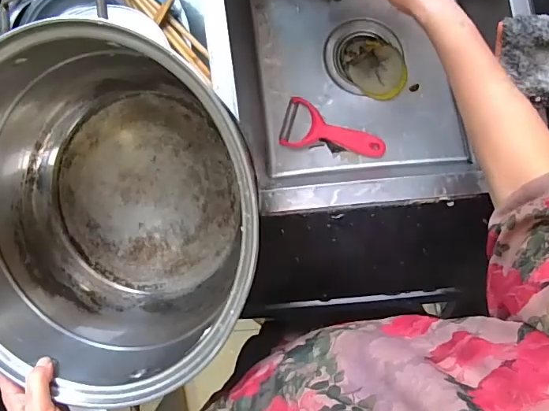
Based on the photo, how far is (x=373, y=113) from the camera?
65.3cm

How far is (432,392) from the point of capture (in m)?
0.225

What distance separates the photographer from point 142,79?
1.555 feet

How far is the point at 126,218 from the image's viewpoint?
1.669 ft

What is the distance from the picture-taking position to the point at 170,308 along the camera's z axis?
498 mm

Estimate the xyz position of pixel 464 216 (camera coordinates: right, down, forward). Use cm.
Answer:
(19.9, 0.9, 48.4)

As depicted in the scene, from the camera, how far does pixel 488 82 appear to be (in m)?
0.372

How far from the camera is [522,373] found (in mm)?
208

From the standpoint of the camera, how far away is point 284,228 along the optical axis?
0.504m

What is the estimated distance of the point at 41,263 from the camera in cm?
48.2
